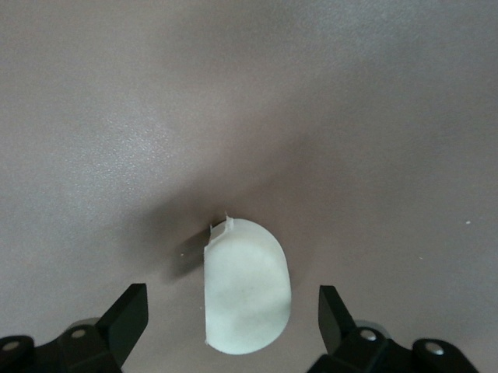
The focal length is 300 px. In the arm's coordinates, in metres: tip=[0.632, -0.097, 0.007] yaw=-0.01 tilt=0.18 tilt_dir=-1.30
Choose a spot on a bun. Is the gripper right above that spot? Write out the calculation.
Bun: at (247, 288)
Going straight down, the gripper lands at: (232, 303)
Gap right in the image ≈ 0.008 m
Gap up in the image ≈ 0.025 m
Image right, in the arm's axes = (cos(yaw), sin(yaw)) = (cos(-0.01), sin(-0.01)) = (1.000, -0.010)
Image up, in the arm's axes = (-sin(yaw), cos(yaw)) = (0.010, 1.000)
Move = gap right · image right + gap up · image up = 0.008 · (1.000, -0.010) + 0.025 · (0.010, 1.000) = (0.008, 0.025) m
New position = tip + move = (0.632, -0.097) + (0.008, 0.025) = (0.640, -0.072) m
Length of the move = √(0.008² + 0.025²) = 0.026 m
Lined up (within 0.02 m)? 0.026 ≥ 0.02, so no
